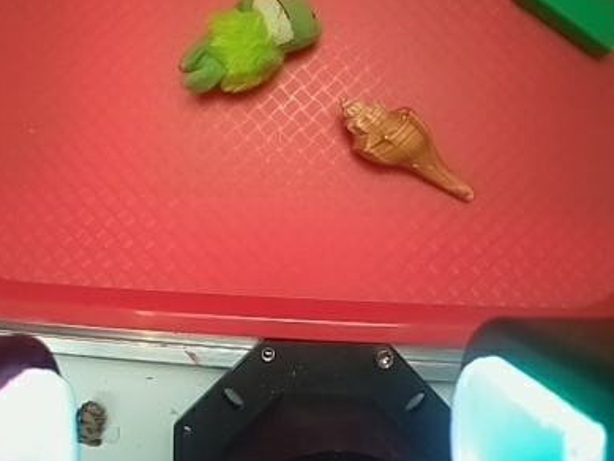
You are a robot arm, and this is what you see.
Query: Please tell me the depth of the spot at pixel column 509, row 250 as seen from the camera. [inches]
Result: 11.8 in
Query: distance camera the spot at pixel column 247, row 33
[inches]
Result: 10.1 in
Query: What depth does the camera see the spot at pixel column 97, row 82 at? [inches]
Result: 11.1 in
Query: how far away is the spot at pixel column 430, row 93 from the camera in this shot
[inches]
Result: 11.7 in
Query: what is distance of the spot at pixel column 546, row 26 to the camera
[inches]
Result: 11.9 in
